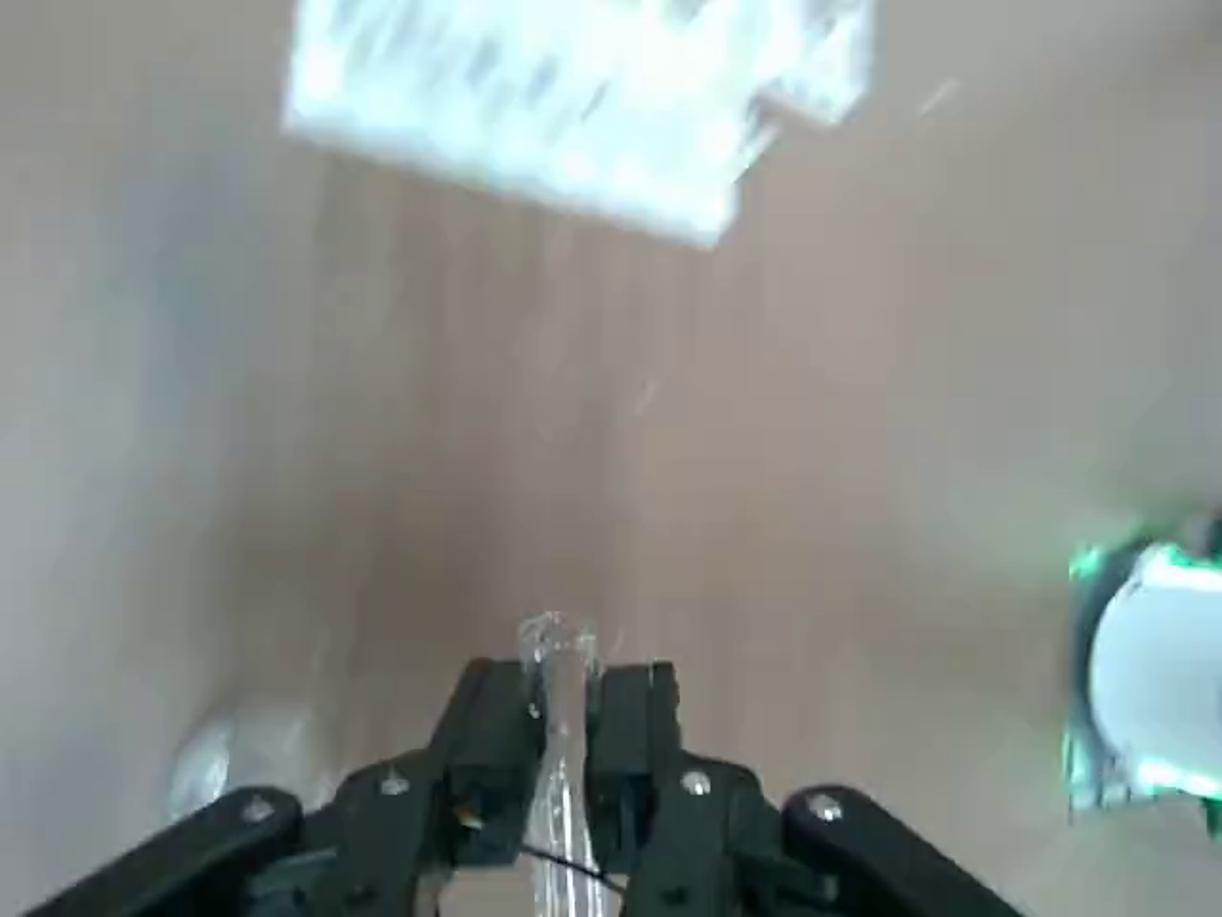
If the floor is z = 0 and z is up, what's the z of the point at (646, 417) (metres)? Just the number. 0.000
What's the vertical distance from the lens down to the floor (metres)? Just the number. 0.336
